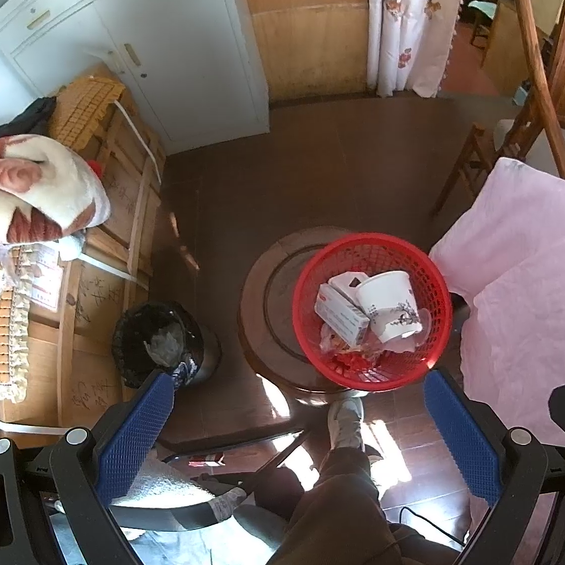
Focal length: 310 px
Please check if the white paper cup at pixel (386, 297)'s width goes beyond 4.5 cm. Answer in JSON.
Answer: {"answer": true}
How far does the camera sit from the pink cover at pixel (559, 267) (centimetres)? A rough figure will do. Answer in JSON.
Answer: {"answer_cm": 20}
